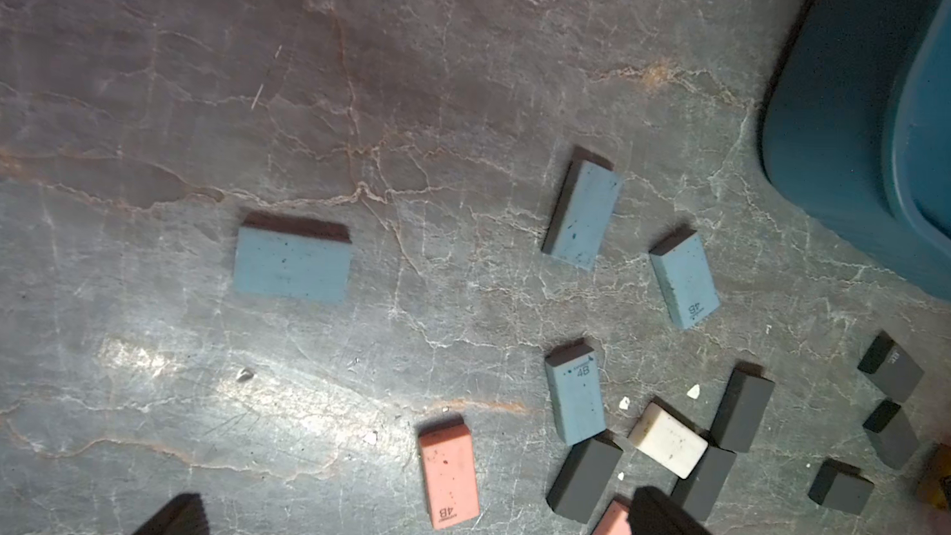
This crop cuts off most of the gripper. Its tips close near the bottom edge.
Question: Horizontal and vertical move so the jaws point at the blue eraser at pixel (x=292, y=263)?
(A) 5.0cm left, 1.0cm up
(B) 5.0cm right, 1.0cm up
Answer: A

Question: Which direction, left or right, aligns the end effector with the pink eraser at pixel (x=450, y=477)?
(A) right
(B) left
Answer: A

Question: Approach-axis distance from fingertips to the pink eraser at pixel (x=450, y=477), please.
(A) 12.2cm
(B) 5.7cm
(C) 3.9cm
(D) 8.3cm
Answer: D

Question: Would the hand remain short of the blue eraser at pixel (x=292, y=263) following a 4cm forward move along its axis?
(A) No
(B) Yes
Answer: B

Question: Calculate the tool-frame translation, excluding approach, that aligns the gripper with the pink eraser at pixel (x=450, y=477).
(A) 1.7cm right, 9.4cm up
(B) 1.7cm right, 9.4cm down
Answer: B

